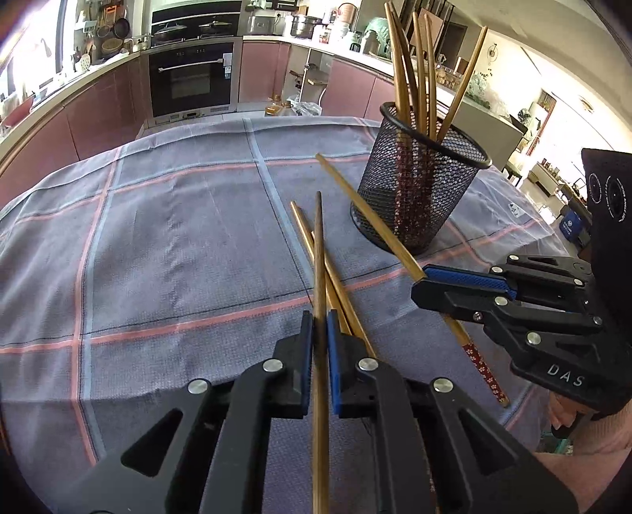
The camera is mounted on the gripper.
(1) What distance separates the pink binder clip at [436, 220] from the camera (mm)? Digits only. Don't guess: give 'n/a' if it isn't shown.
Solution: n/a
(2) How far is the surface at [505, 363] from where the picture was taken (mm)? Digits only.
Solution: 140
(3) Find a bamboo chopstick. Give the pixel, then the depth in mm. Don't guess: give 'n/a' if it isn't shown.
Solution: [319, 253], 155 millimetres
(4) Find an oven and give the pixel. Don't guess: give 'n/a' if it isn't shown.
Solution: [189, 79]
